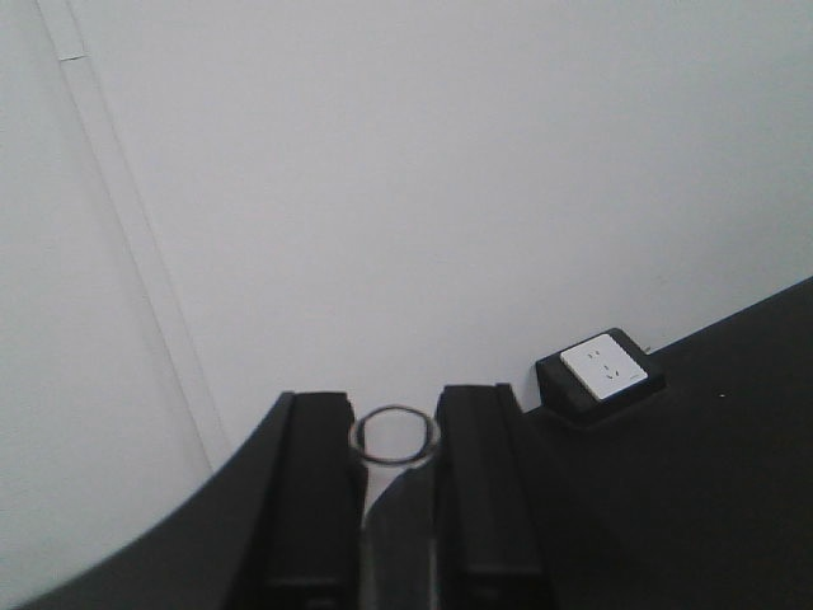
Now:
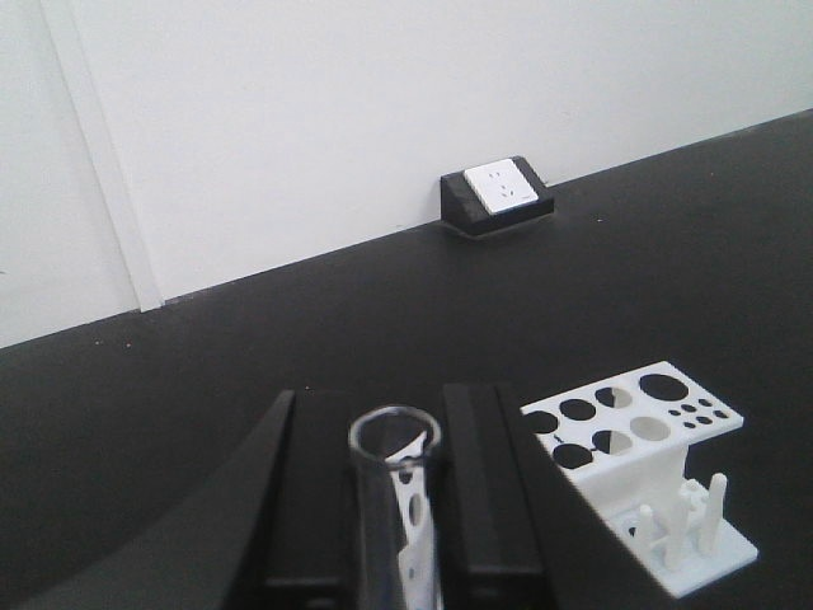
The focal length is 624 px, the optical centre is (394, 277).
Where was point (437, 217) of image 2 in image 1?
[538, 405]
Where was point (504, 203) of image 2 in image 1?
[611, 387]
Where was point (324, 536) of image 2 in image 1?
on the gripper
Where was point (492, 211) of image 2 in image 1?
[599, 398]
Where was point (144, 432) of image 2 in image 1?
out of view
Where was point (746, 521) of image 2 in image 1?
out of view
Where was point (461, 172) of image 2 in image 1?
[557, 354]
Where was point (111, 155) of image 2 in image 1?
[207, 399]
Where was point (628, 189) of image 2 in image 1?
[743, 351]
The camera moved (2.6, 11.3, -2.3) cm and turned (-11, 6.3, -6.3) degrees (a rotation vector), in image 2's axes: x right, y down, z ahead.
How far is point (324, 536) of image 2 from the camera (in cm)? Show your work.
Match in image 1: it moves with the camera, so can't triangulate
Depth by eye ~ 8.5 cm
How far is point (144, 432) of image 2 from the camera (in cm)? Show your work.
Match in image 1: out of view, so can't triangulate
Depth by eye ~ 58.1 cm
